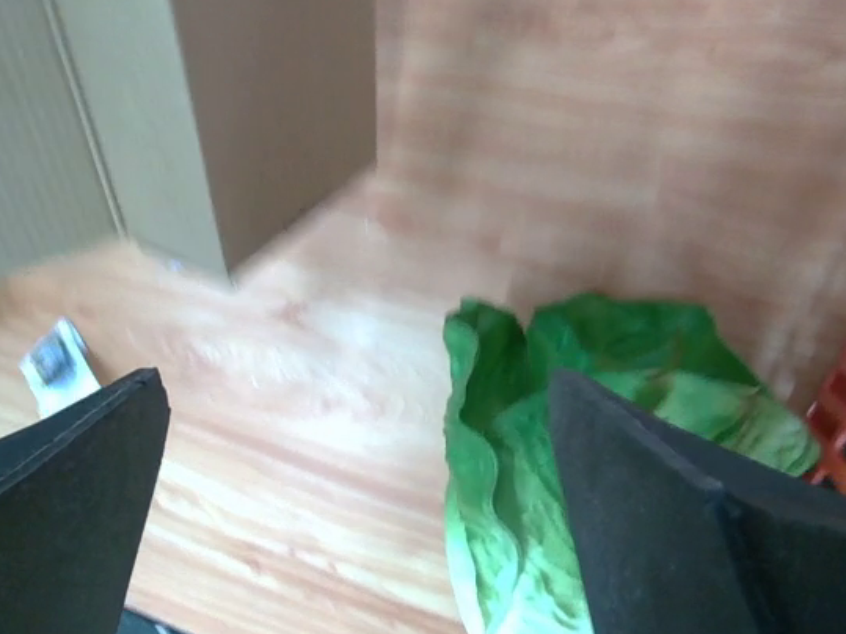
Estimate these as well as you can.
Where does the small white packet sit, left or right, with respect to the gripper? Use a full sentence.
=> Relative to the end effector, the small white packet falls on the left.
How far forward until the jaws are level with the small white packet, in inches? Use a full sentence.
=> The fingertips would draw even with the small white packet after a forward move of 5.9 inches.
